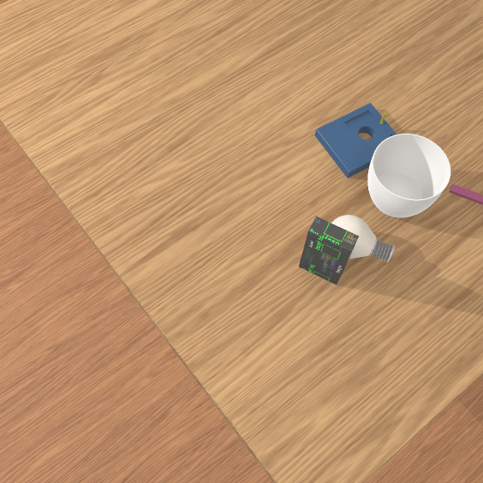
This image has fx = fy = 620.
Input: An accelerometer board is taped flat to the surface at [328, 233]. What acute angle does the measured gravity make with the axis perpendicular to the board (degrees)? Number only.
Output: 0
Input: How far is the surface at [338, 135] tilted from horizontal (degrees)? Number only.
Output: 0
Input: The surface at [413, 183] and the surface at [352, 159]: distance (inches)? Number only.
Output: 3.7
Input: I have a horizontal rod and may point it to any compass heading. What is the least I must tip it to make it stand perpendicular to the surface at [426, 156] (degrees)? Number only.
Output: 6
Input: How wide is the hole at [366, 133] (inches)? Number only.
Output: 1.0
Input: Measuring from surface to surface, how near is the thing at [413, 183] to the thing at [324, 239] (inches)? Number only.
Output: 3.7
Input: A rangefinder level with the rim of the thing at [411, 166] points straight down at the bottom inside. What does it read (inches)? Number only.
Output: 2.9
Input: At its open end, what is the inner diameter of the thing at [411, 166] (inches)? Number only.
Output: 3.9
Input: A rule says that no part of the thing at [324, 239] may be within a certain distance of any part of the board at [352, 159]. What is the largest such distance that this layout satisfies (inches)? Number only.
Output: 5.3
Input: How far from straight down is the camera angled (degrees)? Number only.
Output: 26
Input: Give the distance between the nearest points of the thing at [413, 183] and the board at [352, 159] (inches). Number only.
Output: 0.5
